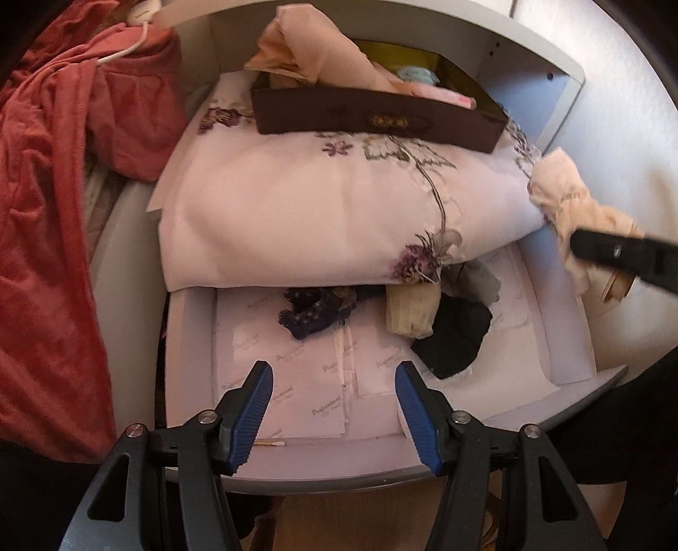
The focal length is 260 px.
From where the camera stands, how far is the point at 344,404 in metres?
0.24

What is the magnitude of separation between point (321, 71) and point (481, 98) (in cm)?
21.7

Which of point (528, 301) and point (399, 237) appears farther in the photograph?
point (528, 301)

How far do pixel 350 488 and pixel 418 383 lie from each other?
0.09 metres

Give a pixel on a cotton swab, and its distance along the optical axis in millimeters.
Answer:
[268, 443], 223 millimeters

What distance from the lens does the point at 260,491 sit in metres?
0.12

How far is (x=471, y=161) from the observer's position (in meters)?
0.22

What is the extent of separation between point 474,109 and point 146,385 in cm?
45.1

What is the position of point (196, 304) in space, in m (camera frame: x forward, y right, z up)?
(0.228, -0.132, -0.013)

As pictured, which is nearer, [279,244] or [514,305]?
[279,244]

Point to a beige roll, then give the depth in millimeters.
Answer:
(413,311), 235 millimeters

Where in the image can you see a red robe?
(46, 203)

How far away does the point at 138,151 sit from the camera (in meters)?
0.20

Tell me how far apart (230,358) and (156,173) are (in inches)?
9.08

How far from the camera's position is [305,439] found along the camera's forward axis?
227 mm

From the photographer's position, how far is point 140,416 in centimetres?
19.6

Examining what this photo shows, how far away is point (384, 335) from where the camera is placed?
0.27 meters

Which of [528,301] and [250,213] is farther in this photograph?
[528,301]

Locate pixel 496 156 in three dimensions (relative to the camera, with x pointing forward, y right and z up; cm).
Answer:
(22.9, 18.7, 15.4)

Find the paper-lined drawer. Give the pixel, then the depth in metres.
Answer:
(296, 381), 0.246 metres

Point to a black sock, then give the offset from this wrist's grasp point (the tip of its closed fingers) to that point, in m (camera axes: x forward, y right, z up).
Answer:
(456,339), offset (0.108, 0.122, -0.014)

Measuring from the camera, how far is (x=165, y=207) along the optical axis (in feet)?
0.61
